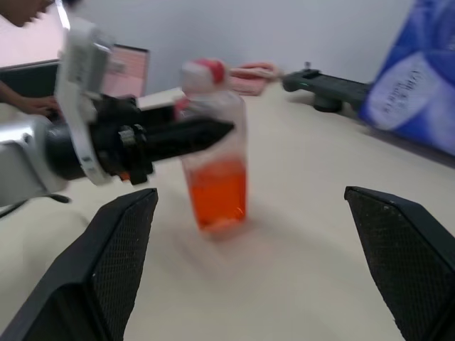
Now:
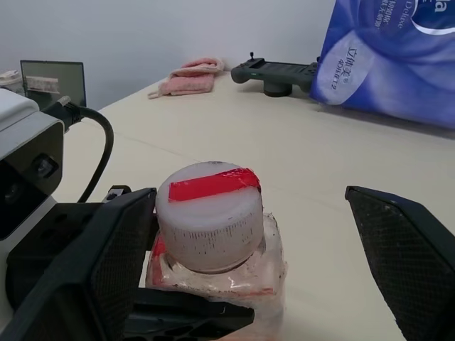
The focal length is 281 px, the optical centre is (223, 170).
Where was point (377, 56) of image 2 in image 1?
[443, 83]
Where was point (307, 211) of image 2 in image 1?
[317, 233]
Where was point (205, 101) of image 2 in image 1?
[250, 103]
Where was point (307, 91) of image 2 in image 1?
[356, 110]
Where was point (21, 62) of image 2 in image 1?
hidden
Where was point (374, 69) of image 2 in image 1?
[437, 97]
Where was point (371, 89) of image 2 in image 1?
[429, 119]
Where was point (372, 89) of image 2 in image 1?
[430, 119]
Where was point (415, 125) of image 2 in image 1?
out of view
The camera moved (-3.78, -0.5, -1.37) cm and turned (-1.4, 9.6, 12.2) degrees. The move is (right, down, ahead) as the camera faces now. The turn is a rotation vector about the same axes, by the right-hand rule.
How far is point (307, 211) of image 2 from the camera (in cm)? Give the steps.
In image 1: (317, 233)
Lens distortion: small
Corrected for the turn = (317, 233) rotated by (1.4, -9.6, -12.2) degrees = (277, 208)
Parallax in x = 277 - 307 = -30 px
Pixels from centre = 277 - 223 = 54 px
Depth = (focal length * move right - pixels from centre * move ahead) / parallax = (281 * (-3.78) - 54 * (-1.37)) / (-30) = (-1062.18 - (-73.98)) / (-30) = -988.2 / (-30) = 32.9 cm
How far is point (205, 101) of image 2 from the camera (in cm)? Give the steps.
In image 1: (250, 103)
Lens distortion: small
Corrected for the turn = (250, 103) rotated by (1.4, -9.6, -12.2) degrees = (188, 96)
Parallax in x = 188 - 205 = -17 px
Pixels from centre = 188 - 223 = -35 px
Depth = (focal length * move right - pixels from centre * move ahead) / parallax = (281 * (-3.78) - (-35) * (-1.37)) / (-17) = (-1062.18 - 47.95) / (-17) = -1110.13 / (-17) = 65.3 cm
